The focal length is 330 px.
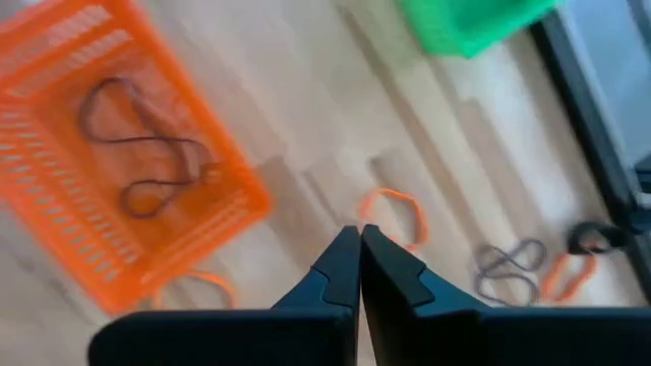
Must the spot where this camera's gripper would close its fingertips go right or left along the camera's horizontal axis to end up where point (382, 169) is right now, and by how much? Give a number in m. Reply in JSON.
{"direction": "right", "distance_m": 0.031}

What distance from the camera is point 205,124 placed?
0.645ft

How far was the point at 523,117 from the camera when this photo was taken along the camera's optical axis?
0.964ft

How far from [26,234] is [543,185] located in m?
0.413

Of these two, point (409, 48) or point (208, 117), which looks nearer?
point (208, 117)

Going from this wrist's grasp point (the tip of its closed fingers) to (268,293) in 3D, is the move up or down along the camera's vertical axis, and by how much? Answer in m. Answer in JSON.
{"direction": "down", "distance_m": 0.068}

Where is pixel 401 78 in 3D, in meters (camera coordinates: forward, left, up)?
(0.265, -0.056, 0.084)

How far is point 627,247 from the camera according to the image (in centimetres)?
32.8

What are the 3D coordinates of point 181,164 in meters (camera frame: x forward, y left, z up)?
(0.233, 0.106, 0.014)

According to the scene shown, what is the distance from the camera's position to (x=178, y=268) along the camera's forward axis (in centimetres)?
18.8

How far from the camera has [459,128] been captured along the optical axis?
282 millimetres

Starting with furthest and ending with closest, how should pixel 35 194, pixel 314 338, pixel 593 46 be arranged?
pixel 593 46 > pixel 35 194 > pixel 314 338

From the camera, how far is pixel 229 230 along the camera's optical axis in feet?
0.637

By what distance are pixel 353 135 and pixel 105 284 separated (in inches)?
7.50

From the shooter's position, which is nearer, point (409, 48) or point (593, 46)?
point (409, 48)

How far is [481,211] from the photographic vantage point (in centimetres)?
29.5

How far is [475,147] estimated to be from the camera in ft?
0.941

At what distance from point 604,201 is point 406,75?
0.239m

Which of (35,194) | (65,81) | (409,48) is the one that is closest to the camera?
(35,194)

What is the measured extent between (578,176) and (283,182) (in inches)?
11.03

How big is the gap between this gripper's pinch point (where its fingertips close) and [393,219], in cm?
17.3

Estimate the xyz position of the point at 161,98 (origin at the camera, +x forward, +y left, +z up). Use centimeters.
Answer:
(22.5, 11.7, 5.9)

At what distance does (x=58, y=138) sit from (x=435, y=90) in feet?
0.907

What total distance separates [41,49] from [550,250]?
0.418 m

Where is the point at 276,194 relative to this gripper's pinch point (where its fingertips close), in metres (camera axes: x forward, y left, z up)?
(0.144, 0.053, 0.010)

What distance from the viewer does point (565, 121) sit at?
304 millimetres

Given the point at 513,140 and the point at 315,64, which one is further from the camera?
the point at 513,140
